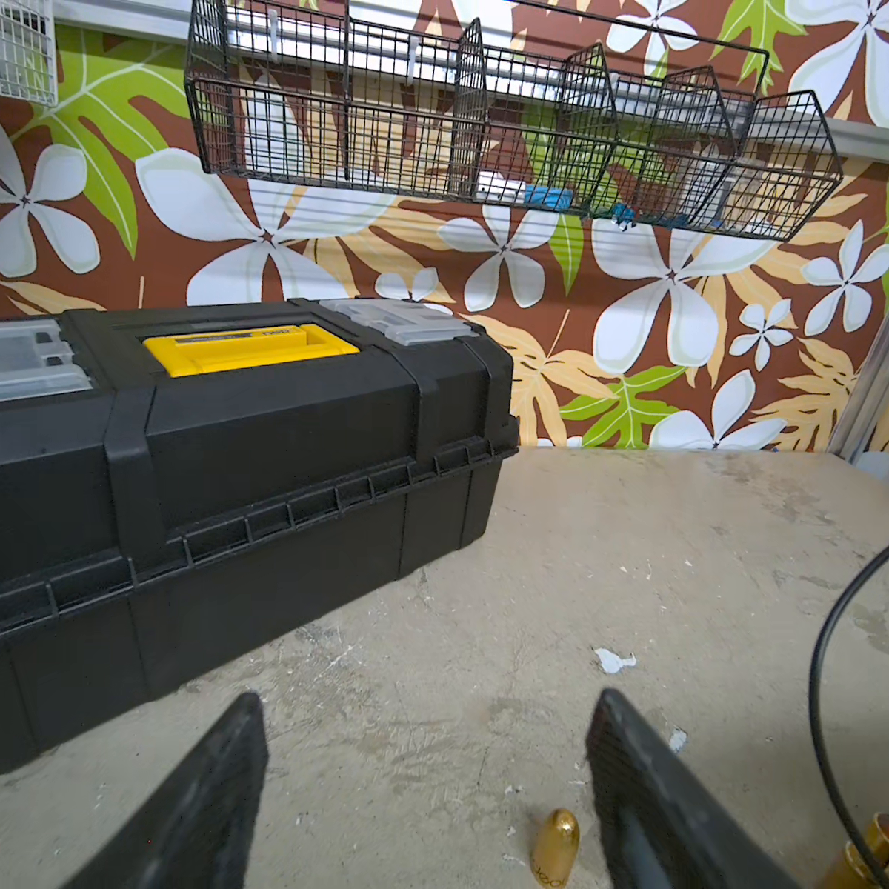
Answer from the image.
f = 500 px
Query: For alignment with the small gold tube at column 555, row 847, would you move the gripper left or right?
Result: Right.
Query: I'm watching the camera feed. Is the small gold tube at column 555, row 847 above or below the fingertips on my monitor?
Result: Below.
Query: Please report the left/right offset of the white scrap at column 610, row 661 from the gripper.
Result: Right by 12.9 cm.
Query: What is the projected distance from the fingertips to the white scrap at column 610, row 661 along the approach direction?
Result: 19.4 cm.
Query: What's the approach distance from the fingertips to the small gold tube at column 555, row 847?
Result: 6.4 cm.
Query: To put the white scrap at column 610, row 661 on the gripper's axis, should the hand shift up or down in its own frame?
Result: Down.
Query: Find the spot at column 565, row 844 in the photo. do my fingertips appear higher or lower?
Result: Higher.
